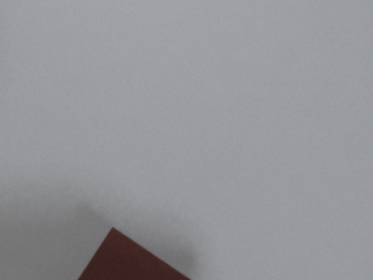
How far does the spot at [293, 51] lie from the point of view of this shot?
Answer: Approximately 195 mm.
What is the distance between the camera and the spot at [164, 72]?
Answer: Roughly 190 mm from the viewpoint.
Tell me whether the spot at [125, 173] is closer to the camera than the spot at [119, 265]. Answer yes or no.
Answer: no
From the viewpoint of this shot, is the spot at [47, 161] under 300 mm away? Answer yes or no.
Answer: yes
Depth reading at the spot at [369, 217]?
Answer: It's about 180 mm away.
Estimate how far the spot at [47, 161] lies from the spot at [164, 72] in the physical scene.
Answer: approx 59 mm
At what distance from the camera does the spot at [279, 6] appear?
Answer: It's 200 mm away.
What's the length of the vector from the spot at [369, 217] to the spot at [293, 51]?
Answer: ~71 mm
